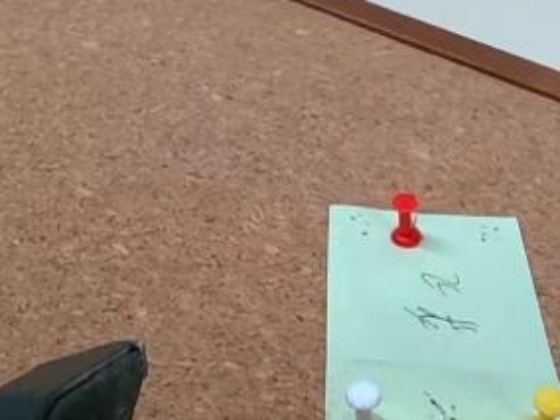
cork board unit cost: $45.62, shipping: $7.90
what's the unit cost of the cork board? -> The cork board's unit cost is $45.62.
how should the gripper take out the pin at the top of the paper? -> Grip it by its head and pull straight out from the board so the paper doesn't tear.
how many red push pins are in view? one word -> One
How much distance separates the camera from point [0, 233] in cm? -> Around 19.0 cm.
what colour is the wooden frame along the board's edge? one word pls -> Brown
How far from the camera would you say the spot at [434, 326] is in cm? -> It's 17.3 cm away.
